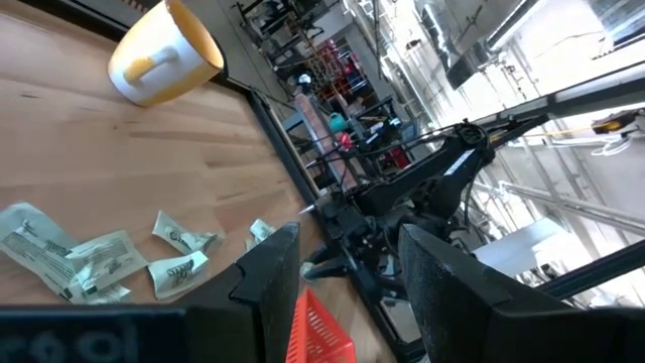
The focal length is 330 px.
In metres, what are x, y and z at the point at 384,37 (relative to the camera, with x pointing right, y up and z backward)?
(0.844, 2.072, -4.594)

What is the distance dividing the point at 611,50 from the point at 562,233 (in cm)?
226.3

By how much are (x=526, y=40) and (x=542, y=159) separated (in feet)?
4.70

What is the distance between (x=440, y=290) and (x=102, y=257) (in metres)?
0.25

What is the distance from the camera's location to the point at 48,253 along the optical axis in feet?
0.68

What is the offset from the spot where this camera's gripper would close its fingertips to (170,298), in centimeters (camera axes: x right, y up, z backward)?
(-14.1, -7.8, -16.7)

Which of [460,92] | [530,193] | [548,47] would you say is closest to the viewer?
[548,47]

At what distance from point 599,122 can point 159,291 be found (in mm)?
3448

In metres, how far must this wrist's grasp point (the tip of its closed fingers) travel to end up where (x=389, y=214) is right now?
0.45

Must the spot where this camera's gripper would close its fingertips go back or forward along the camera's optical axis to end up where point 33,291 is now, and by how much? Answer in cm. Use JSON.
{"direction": "forward", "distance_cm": 8.1}

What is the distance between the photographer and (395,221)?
0.53 metres

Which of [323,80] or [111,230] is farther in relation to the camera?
[323,80]

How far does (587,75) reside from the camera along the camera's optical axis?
263.4 centimetres

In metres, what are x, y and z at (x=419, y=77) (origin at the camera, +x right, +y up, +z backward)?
(1.343, 1.518, -4.601)

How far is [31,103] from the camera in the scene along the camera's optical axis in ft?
0.84

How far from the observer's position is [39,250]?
202mm

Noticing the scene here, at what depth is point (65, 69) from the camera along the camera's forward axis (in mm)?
305

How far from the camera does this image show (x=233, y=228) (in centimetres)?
42.2

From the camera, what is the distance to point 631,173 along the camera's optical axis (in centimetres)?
274.3

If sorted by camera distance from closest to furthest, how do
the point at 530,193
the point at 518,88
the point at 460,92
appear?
1. the point at 518,88
2. the point at 530,193
3. the point at 460,92

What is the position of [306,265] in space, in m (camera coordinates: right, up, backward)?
(-0.030, -0.138, -0.554)

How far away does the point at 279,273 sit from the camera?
77 mm

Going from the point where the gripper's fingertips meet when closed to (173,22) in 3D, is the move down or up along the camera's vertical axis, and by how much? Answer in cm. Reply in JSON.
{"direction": "up", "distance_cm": 18.2}

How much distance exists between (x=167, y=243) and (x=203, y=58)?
19.3 centimetres

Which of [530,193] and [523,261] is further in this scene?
[530,193]

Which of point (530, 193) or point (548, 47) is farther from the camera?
point (530, 193)

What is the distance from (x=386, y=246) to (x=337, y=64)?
172.94 inches
